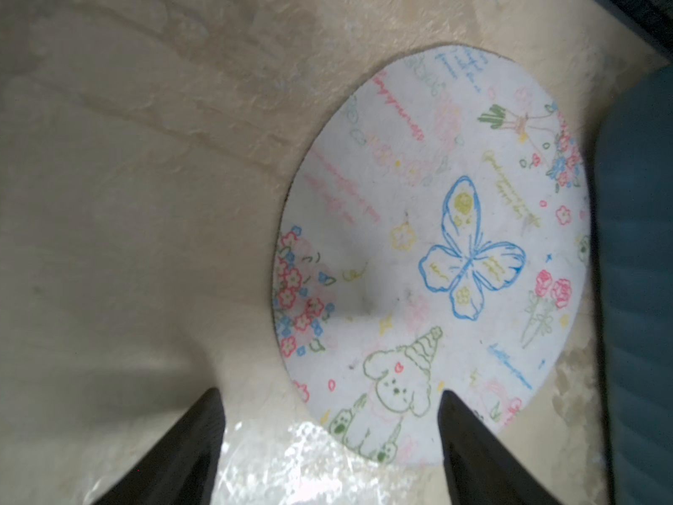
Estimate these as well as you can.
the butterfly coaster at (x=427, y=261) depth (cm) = 12.0
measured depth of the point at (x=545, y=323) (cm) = 14.8
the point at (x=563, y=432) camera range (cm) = 16.2
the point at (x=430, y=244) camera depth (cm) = 12.0
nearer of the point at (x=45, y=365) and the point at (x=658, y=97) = point at (x=45, y=365)
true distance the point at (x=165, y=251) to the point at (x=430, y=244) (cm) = 9.9
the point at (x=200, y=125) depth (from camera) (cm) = 9.0
